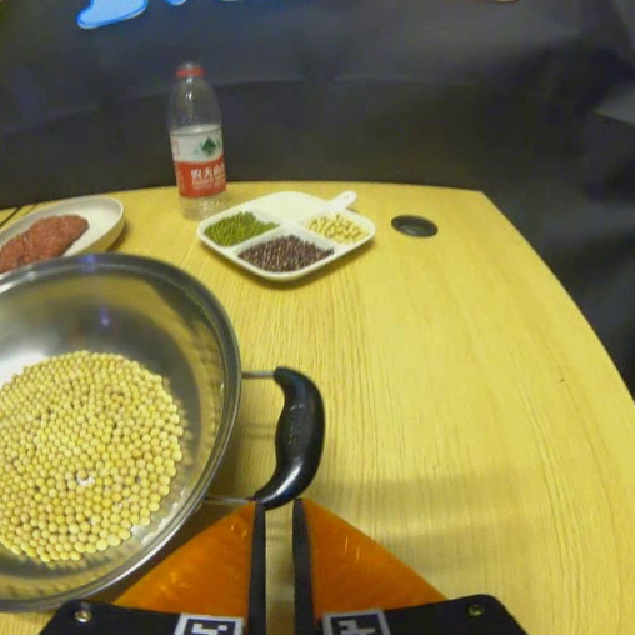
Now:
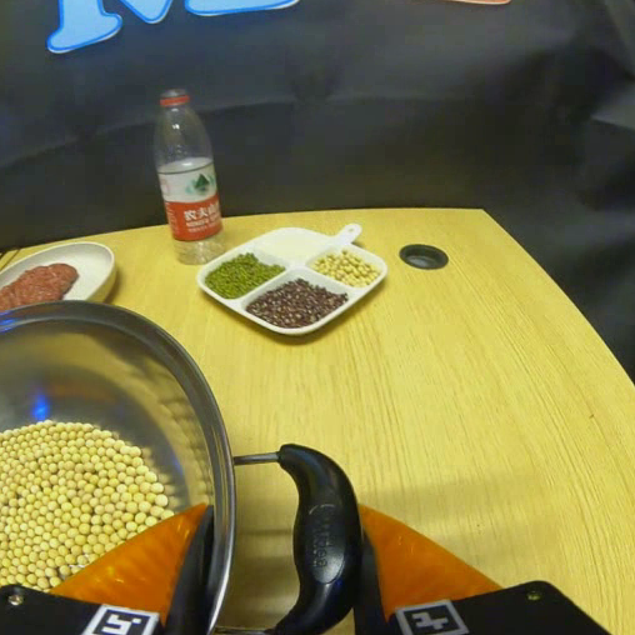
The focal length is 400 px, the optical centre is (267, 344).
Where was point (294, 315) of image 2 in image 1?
[281, 264]
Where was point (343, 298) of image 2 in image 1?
[329, 252]
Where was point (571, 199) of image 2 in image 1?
[569, 188]
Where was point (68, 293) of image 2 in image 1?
[78, 239]
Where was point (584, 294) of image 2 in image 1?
[574, 277]
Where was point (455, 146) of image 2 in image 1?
[456, 130]
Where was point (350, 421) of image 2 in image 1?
[321, 358]
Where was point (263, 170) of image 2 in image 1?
[269, 141]
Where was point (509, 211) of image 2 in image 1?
[506, 195]
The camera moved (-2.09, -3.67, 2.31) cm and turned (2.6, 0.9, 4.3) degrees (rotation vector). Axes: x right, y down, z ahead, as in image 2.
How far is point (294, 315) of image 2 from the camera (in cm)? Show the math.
Same point in image 1: (281, 264)
Lens distortion: too large to triangulate
Depth by eye ≈ 33.4 cm
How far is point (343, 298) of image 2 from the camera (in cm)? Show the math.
Same point in image 1: (329, 252)
Lens distortion: too large to triangulate
Depth by eye ≈ 34.5 cm
